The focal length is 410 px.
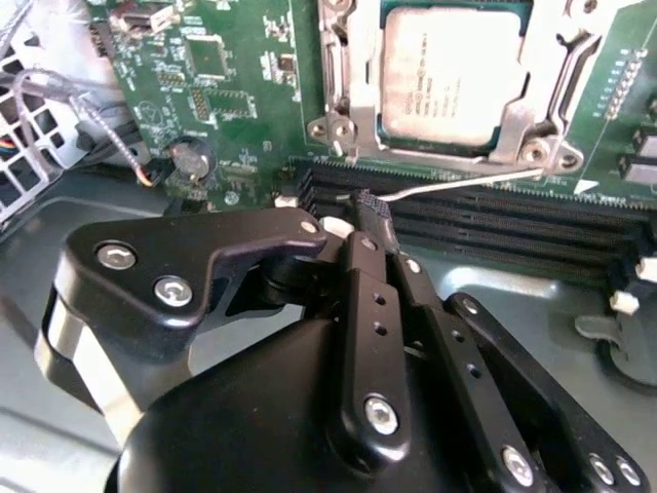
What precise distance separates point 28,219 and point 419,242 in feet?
0.771

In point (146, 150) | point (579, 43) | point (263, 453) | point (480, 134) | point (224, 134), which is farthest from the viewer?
point (146, 150)

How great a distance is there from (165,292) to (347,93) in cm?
10.3

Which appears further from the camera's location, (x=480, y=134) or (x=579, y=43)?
(x=480, y=134)

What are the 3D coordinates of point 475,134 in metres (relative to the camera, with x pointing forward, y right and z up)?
(0.139, 0.051, 0.038)

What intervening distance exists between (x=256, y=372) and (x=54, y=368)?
43 millimetres

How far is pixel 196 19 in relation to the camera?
5.89 inches

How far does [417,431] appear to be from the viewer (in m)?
0.072

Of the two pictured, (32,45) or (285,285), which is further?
(32,45)

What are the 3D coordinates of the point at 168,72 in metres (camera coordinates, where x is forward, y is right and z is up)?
(0.171, -0.067, 0.073)

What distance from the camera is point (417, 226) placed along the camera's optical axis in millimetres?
184

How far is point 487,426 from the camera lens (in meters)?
0.070

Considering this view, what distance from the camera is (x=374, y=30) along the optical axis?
126 millimetres

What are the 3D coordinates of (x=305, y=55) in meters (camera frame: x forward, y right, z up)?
(0.147, -0.008, 0.068)

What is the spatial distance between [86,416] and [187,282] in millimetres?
122

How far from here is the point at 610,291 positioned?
0.538ft

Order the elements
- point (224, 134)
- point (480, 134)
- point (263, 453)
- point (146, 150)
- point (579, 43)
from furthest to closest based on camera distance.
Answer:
point (146, 150)
point (224, 134)
point (480, 134)
point (579, 43)
point (263, 453)

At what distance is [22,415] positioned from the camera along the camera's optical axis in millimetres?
161

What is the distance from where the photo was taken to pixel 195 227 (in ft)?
0.305

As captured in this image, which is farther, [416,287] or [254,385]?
[416,287]

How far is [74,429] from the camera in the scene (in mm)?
155

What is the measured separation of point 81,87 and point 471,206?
21.0 centimetres

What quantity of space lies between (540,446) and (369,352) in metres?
0.047
